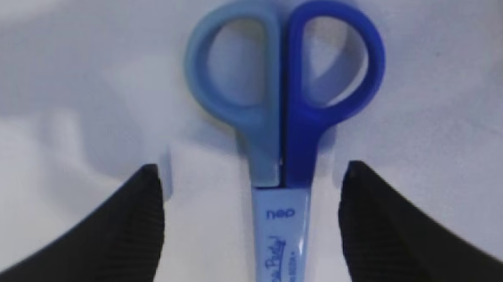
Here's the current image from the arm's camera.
How close are the fingertips to the blue scissors at column 280, row 129, distance-wise?
Answer: approximately 0.6 in
